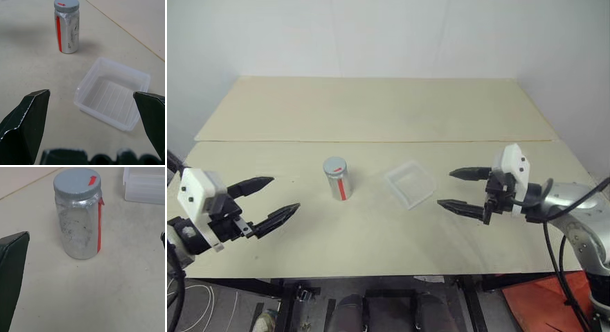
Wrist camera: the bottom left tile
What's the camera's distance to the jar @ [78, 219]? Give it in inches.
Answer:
8.4 inches.
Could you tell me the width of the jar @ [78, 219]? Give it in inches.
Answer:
1.9 inches.
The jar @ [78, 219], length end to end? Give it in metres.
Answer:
0.112 metres.
